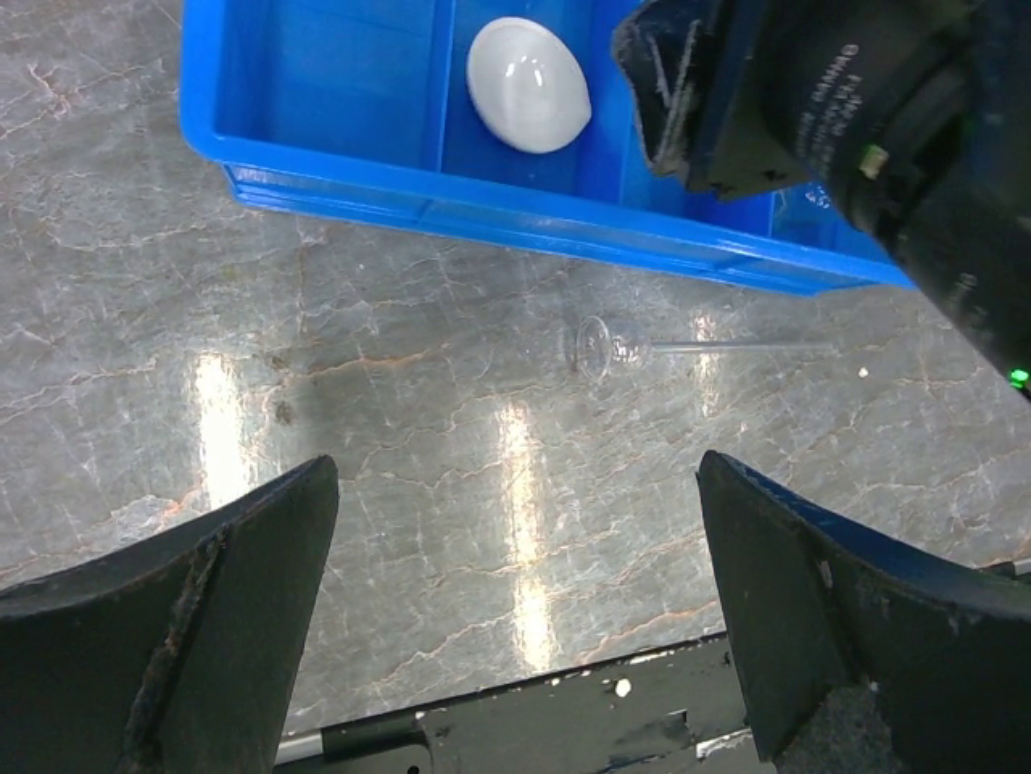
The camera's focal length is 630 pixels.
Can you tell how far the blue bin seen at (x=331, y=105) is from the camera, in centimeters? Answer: 29.9 centimeters.
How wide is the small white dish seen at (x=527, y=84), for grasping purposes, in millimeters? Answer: 65 millimeters.
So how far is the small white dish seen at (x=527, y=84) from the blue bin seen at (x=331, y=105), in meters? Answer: 0.094 meters.
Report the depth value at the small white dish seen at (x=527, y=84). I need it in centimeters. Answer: 30.1 centimeters.
